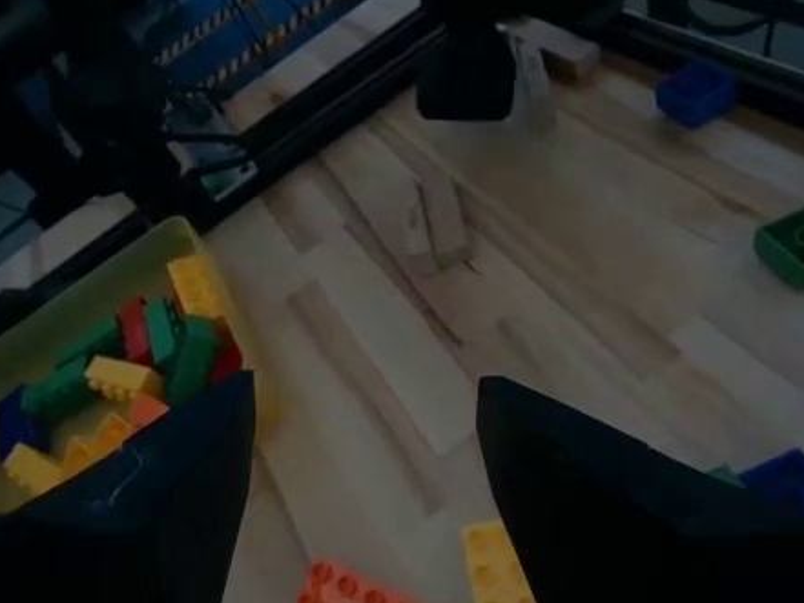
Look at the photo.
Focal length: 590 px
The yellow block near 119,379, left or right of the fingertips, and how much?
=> Left: 15.7 centimeters
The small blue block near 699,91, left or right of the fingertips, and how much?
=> Right: 23.7 centimeters
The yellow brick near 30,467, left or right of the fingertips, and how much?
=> Left: 21.8 centimeters
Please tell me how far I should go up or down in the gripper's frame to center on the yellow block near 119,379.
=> Down: 15.5 centimeters
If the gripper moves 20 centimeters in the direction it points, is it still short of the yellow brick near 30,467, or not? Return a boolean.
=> True
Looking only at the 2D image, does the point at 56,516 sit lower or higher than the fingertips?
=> Lower
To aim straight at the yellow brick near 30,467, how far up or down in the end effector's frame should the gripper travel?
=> Down: 20.9 centimeters
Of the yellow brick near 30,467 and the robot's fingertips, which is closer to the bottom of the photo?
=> The yellow brick near 30,467
